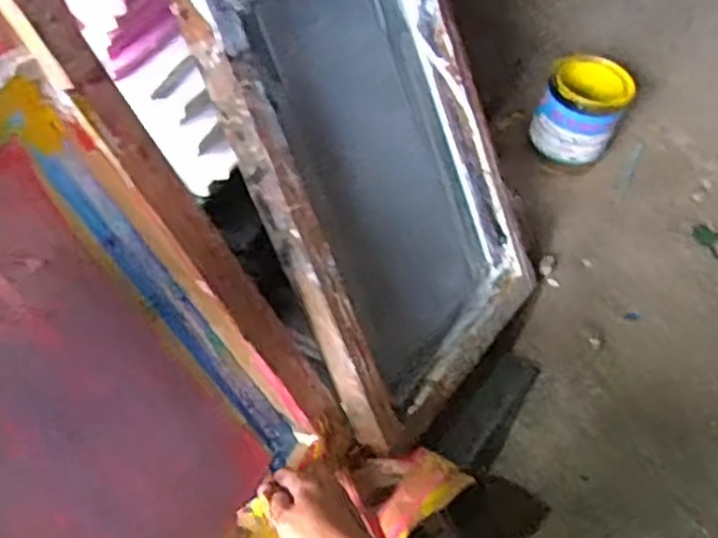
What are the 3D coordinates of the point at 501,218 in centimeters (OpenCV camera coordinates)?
(16.5, -5.8, 86.7)

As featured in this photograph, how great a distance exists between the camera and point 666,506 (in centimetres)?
74.8

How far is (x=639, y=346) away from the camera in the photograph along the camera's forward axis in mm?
873

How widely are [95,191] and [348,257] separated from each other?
11.71 inches

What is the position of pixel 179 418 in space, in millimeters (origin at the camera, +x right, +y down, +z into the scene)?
(-137, 114, 540)

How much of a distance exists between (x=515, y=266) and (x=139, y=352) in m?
0.514

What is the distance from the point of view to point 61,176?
0.451 m

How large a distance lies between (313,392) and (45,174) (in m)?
0.293

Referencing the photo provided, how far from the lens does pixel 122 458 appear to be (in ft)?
1.618

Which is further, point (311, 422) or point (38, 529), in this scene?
point (311, 422)

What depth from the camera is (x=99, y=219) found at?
0.477 metres

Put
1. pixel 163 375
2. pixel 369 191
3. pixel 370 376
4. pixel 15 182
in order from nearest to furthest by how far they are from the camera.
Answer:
1. pixel 15 182
2. pixel 163 375
3. pixel 370 376
4. pixel 369 191

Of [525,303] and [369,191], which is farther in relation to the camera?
[525,303]

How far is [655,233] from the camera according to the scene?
101.3cm

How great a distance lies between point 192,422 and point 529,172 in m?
0.716

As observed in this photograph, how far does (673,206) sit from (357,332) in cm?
62.0

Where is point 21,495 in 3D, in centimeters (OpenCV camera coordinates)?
(-20.7, 13.9, 42.6)

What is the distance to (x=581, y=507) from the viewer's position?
29.42 inches

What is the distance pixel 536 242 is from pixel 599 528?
36.4cm

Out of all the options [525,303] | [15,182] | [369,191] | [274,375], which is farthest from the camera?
[525,303]

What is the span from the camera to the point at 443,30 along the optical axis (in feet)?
2.601

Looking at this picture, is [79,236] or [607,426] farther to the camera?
[607,426]

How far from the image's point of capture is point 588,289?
0.935 m
